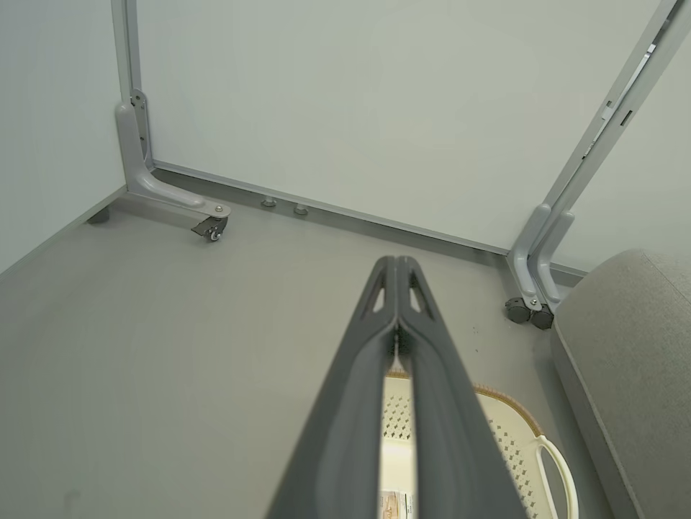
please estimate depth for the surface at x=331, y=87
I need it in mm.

714 mm

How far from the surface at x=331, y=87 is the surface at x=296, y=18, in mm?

134 mm

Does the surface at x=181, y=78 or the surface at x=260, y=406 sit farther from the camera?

The surface at x=181, y=78

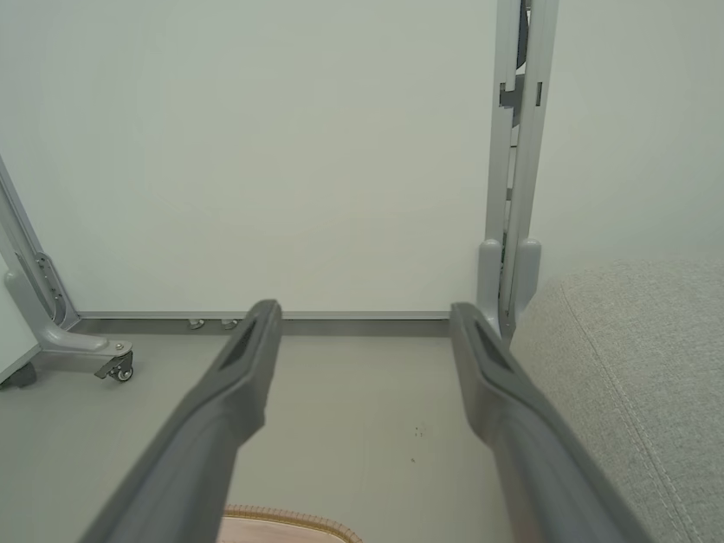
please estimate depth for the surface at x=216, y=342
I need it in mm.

959 mm

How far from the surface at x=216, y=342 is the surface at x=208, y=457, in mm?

951 mm

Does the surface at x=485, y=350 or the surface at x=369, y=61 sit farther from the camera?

The surface at x=369, y=61

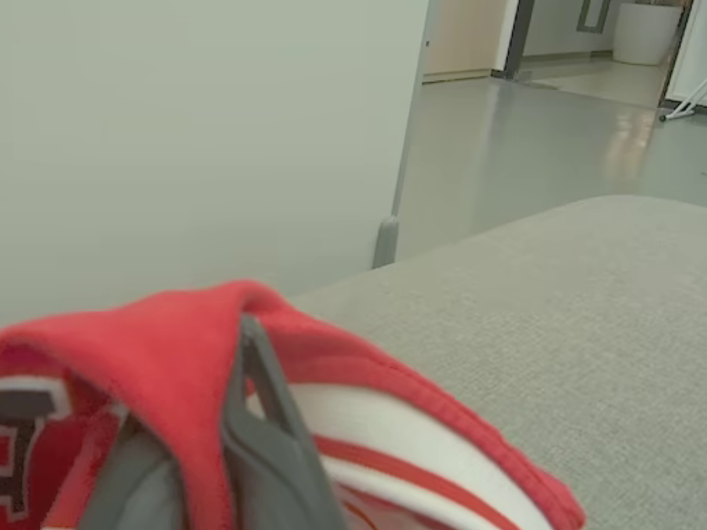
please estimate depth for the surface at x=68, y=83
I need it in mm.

596 mm

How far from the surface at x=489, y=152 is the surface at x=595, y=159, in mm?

391 mm

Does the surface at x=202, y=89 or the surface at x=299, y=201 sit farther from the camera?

The surface at x=299, y=201

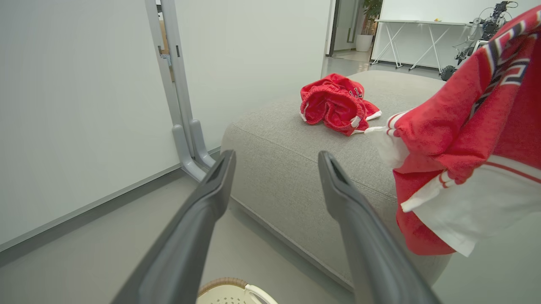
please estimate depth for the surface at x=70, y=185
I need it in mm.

558 mm

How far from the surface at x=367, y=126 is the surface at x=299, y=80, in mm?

839 mm

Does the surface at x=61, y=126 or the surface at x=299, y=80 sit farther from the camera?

The surface at x=299, y=80

